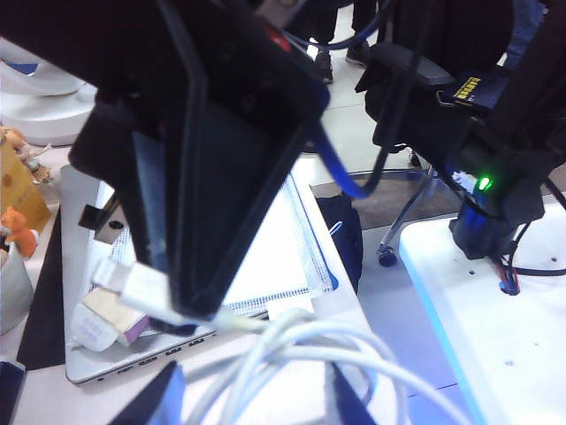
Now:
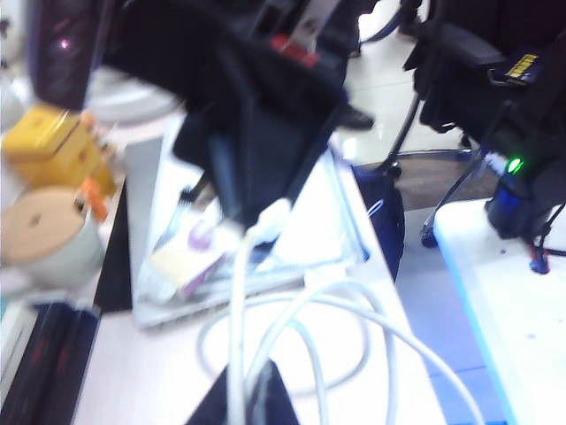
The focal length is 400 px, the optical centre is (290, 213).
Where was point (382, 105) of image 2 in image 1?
[334, 127]
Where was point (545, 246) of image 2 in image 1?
[513, 265]
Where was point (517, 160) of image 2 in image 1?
[488, 179]
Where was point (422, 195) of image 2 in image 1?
[377, 214]
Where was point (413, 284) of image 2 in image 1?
[374, 305]
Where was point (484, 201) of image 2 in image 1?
[447, 221]
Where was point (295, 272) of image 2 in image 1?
[257, 307]
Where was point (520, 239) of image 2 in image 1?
[487, 259]
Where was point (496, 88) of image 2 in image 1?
[446, 109]
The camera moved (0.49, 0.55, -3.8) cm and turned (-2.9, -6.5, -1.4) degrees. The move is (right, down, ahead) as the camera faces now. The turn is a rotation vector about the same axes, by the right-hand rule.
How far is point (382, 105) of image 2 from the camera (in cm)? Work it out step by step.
Same point in image 1: (334, 127)
Lens distortion: small
With the camera's turn undone = (334, 127) rotated by (2.9, 6.5, 1.4) degrees = (384, 105)
Shift in x = 384 - 382 = 2 px, too small to triangulate
Depth by eye: about 196.5 cm
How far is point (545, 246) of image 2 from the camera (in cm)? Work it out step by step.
Same point in image 1: (513, 265)
Lens distortion: small
With the camera's turn undone = (513, 265) rotated by (2.9, 6.5, 1.4) degrees = (574, 254)
Shift in x = 574 - 545 = 29 px
Pixels from centre = 574 - 290 = 284 px
Depth = (focal length * move right - pixels from centre * move ahead) / shift = (400 * 0.49 - 284 * (-3.8)) / 29 = (196 - (-1079.2)) / 29 = 1275.2 / 29 = 44.0 cm
